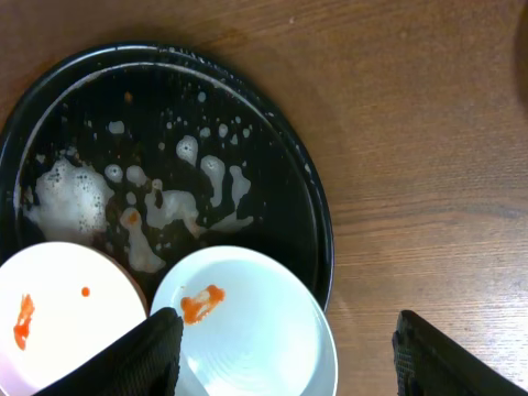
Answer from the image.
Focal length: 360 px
The Euclidean distance from the gripper fingertips to the white plate seen at column 79, row 322 is 376 millimeters.
